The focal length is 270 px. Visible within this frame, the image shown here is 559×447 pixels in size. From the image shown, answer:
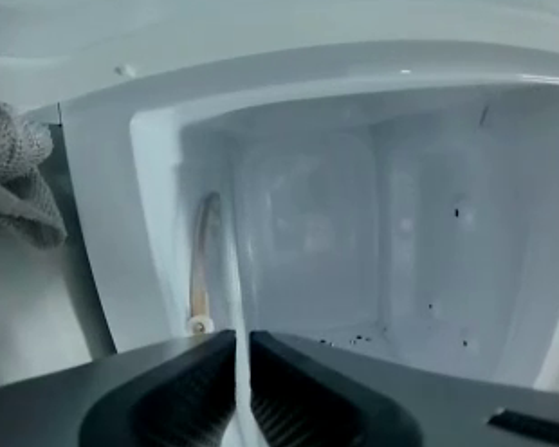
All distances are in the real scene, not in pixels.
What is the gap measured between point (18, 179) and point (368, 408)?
4.56 inches

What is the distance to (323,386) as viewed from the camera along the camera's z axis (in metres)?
0.07

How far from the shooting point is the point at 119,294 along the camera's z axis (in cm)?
9.1

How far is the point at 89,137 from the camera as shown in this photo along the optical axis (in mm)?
74

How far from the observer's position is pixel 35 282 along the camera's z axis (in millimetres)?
76

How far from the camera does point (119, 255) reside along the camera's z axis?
87 mm

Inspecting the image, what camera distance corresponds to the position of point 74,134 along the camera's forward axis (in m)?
0.07

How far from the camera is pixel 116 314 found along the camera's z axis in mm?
93

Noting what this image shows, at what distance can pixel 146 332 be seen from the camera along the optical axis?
9.6 cm

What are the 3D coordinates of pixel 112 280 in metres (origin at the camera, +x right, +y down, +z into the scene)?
(-0.062, 0.022, 0.089)

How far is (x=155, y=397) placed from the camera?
6.0 cm

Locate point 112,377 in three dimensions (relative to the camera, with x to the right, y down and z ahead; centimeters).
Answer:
(-4.6, 4.6, 6.4)

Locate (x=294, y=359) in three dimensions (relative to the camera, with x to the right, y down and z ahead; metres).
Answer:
(0.006, 0.045, 0.086)
